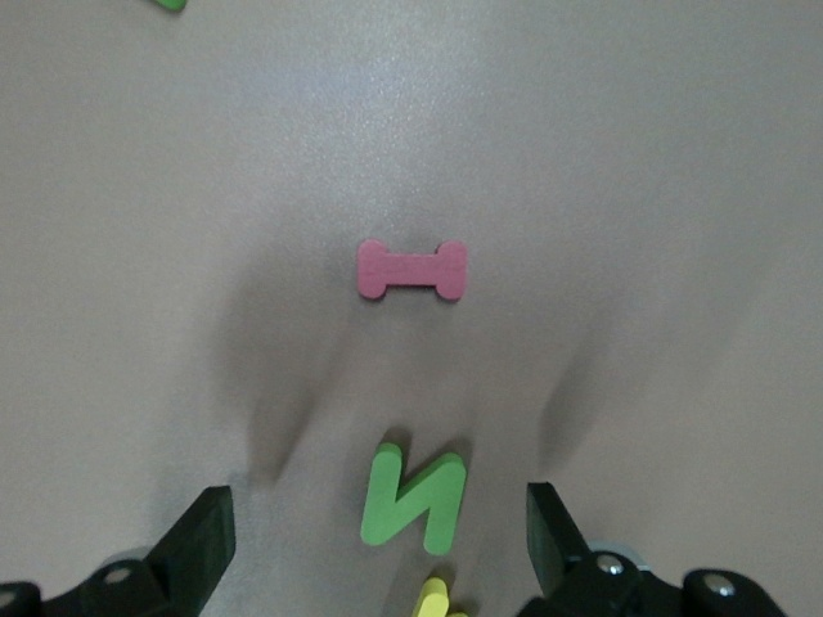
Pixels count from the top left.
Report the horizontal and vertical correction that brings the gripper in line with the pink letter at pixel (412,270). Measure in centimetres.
right: 1.0 and up: 7.3
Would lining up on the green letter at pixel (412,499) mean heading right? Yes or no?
yes
